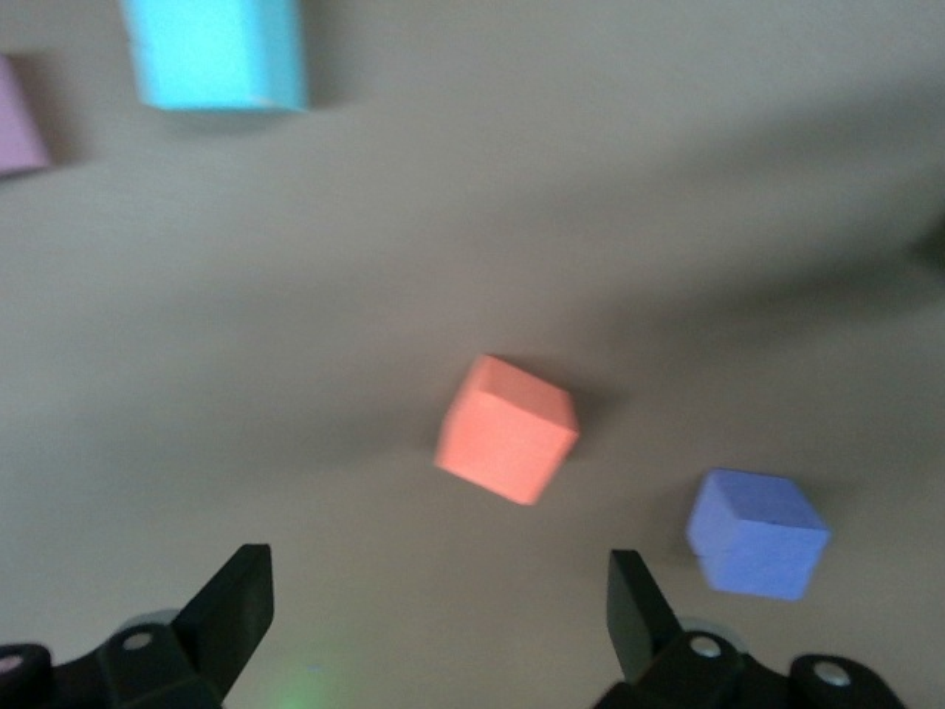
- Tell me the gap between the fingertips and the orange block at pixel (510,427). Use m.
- Around 0.186 m
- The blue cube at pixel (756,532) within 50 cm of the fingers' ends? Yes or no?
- Yes
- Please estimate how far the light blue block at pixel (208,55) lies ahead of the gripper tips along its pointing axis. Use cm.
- Around 13.2 cm
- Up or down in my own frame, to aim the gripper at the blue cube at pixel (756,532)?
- Down
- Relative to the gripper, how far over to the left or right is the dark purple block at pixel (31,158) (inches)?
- Left by 10.1 in
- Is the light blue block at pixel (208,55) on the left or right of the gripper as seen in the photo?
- Left
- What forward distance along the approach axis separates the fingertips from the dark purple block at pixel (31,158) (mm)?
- Around 191 mm
